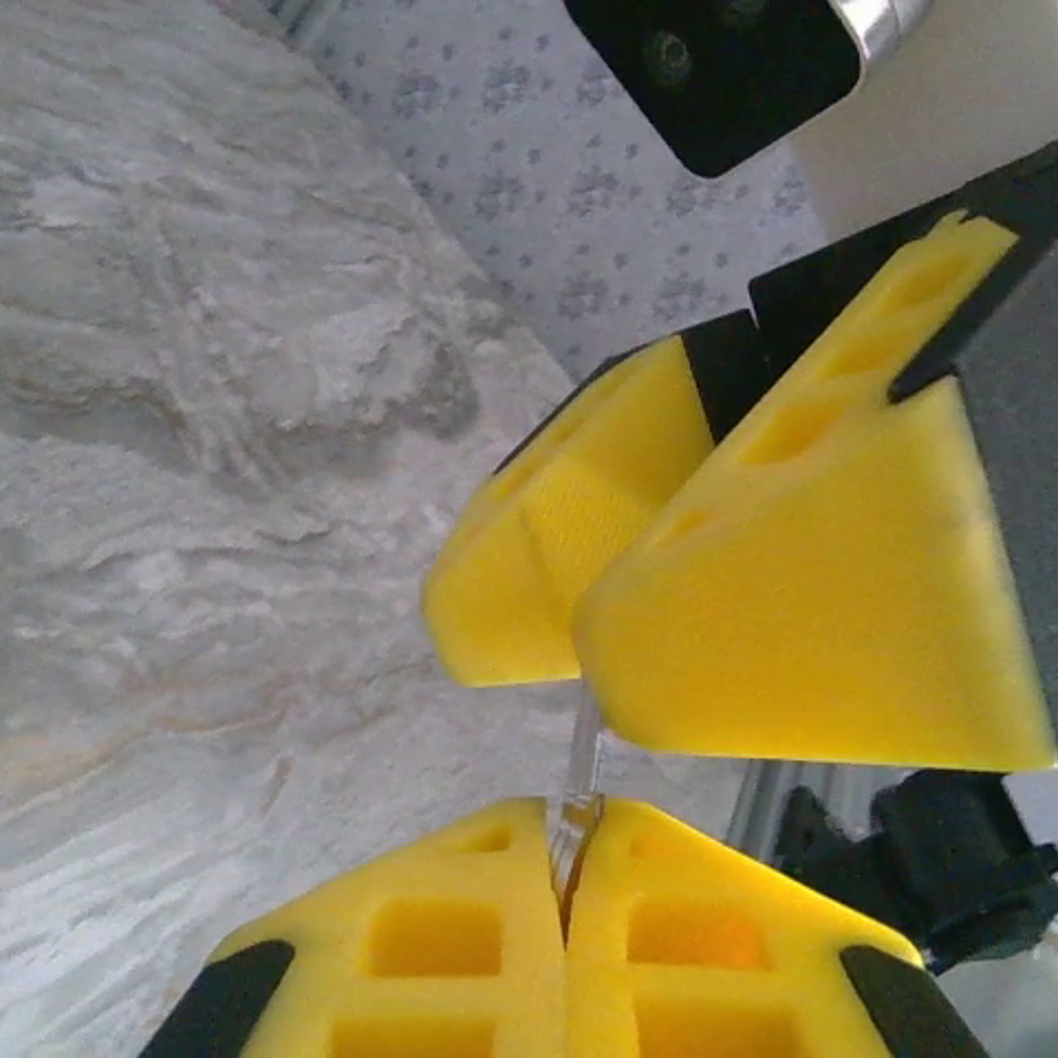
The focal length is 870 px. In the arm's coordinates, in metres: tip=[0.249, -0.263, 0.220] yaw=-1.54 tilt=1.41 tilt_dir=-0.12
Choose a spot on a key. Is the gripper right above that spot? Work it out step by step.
Key: at (583, 790)
Where the gripper would land: (565, 855)
Gap right in the picture: about -0.006 m (measured in the arm's xy plane; from this camera angle, the point appears right of the landing spot)
Gap up in the picture: about 0.000 m
Picture right, in the arm's axes = (cos(yaw), sin(yaw)) = (cos(-1.54), sin(-1.54)) = (0.031, -1.000)
Picture up, in the arm's axes = (-sin(yaw), cos(yaw)) = (1.000, 0.031)
Move = gap right * picture right + gap up * picture up = -0.006 * (0.031, -1.000) + 0.000 * (1.000, 0.031) = (0.000, 0.006) m
Target = tip + move = (0.249, -0.263) + (0.000, 0.006) = (0.249, -0.257) m
Distance to move = sqrt(0.000^2 + 0.006^2) = 0.006 m
Lined up (within 0.02 m)? 0.006 < 0.02, so yes
